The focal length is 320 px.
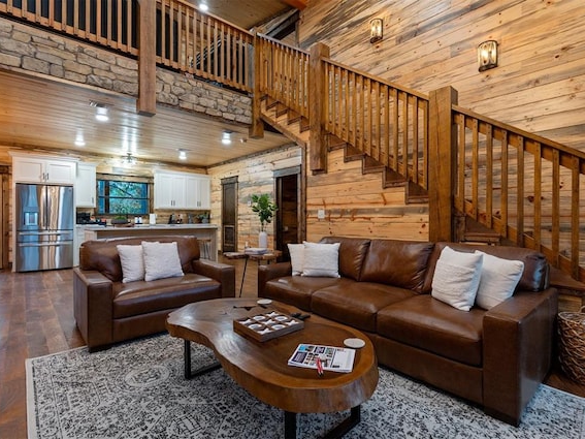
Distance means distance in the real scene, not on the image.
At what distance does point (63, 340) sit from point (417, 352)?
3.00 meters

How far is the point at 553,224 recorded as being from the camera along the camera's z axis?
2.31 meters

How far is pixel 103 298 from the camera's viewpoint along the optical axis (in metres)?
2.66

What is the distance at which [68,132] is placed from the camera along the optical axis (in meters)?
5.93

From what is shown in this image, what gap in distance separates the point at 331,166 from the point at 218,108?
2101mm

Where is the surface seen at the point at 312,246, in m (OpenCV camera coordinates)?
(0.22, 0.29, 3.43)

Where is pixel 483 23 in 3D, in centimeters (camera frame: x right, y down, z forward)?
(212, -217, 345)

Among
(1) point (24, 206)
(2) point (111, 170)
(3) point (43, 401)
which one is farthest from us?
(2) point (111, 170)

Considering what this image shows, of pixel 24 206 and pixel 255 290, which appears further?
pixel 24 206

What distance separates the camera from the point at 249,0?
19.8ft

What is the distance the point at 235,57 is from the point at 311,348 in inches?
194

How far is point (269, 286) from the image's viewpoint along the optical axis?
129 inches

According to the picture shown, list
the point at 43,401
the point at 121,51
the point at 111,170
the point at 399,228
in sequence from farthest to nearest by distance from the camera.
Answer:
the point at 111,170
the point at 121,51
the point at 399,228
the point at 43,401

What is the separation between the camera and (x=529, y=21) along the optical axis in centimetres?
311

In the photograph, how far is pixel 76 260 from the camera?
684 cm

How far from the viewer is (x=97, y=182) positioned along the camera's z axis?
800 centimetres

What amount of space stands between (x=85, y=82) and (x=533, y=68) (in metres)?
4.83

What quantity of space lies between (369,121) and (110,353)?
3.23 meters

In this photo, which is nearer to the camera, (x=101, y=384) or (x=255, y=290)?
(x=101, y=384)

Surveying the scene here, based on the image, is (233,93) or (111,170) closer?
(233,93)

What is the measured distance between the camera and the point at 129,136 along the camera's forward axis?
20.2ft

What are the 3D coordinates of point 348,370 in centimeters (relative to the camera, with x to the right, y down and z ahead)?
(25, 66, 139)

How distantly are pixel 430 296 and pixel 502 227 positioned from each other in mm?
851
